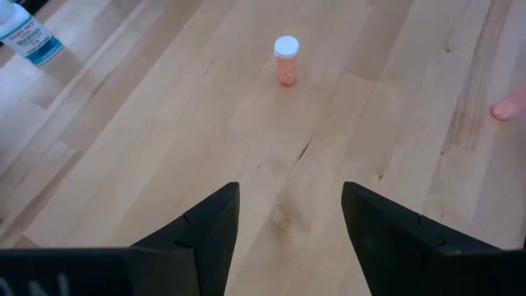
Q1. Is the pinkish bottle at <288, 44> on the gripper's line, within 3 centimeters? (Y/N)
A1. N

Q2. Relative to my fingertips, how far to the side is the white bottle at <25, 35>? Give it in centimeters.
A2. 32.8 centimeters left

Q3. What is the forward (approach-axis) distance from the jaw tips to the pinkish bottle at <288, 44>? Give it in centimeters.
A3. about 21.1 centimeters

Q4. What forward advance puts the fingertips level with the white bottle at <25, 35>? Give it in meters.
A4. about 0.280 meters

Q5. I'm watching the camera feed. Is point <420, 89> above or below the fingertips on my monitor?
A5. above

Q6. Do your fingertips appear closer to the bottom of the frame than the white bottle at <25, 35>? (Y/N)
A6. Y

